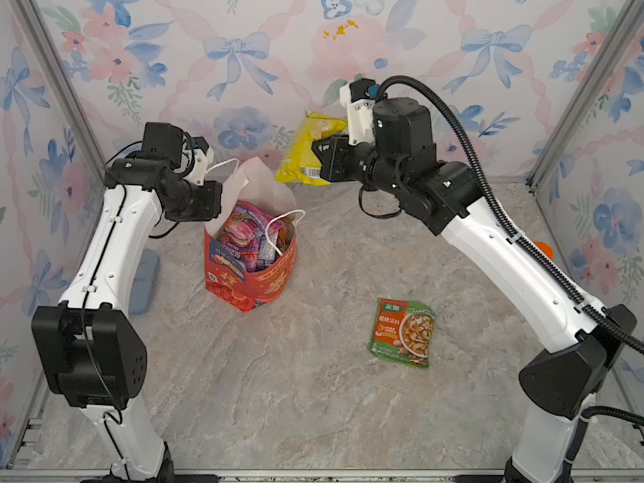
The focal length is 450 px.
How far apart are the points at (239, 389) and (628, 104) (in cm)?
98.5
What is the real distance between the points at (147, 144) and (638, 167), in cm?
94.2
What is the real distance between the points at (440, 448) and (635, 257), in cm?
55.5
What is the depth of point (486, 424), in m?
0.837
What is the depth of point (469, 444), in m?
0.815
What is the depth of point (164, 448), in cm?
67.5
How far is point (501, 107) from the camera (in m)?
1.101
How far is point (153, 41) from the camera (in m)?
0.972
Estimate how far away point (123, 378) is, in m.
0.487
